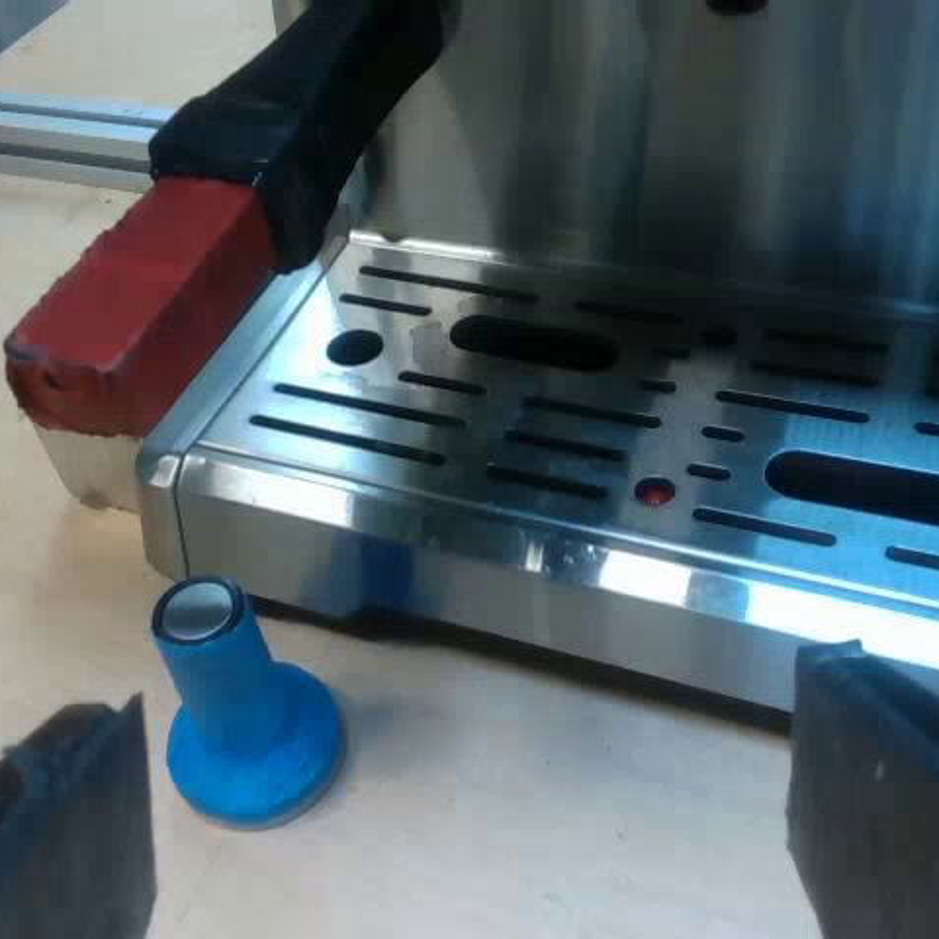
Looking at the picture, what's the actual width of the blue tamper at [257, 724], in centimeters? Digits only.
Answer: 4.3
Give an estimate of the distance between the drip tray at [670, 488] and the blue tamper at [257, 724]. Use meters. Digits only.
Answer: 0.128
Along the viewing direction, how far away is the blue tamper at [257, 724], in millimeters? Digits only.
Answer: 318
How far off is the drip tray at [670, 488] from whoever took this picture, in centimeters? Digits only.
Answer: 32.7
